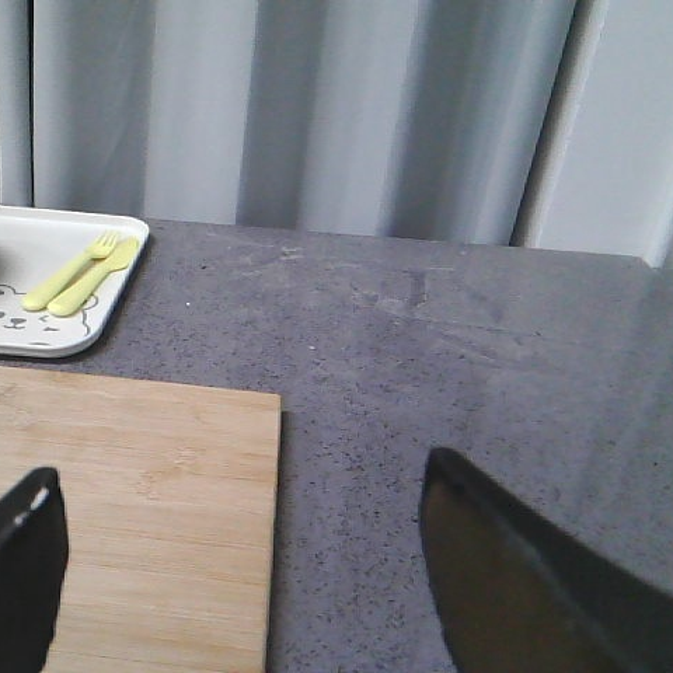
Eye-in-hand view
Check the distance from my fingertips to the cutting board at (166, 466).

about 27.4cm

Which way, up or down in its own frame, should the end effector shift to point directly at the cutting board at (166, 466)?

down

